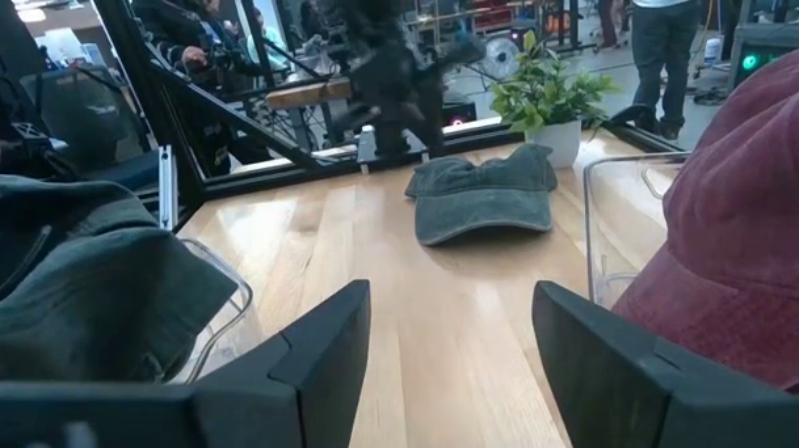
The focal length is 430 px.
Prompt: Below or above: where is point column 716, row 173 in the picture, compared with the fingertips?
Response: above

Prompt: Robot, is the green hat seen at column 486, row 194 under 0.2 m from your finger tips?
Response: no

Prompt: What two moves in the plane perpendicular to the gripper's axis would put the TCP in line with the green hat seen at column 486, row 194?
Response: right: 0.069 m / down: 0.071 m

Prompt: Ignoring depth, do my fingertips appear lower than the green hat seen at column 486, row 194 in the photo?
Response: yes

